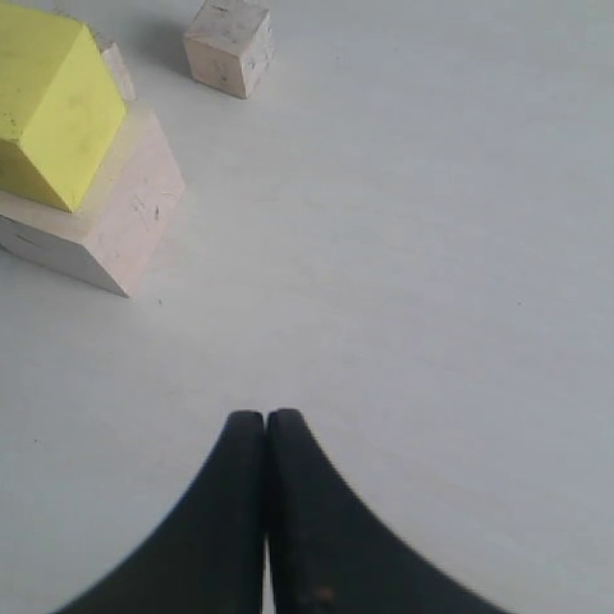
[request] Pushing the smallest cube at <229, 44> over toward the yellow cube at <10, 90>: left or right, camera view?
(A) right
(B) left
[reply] (B) left
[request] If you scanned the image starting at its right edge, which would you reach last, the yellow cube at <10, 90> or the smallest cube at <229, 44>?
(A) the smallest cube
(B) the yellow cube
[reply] (B) the yellow cube
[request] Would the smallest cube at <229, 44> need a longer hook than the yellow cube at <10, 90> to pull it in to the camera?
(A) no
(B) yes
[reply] (B) yes
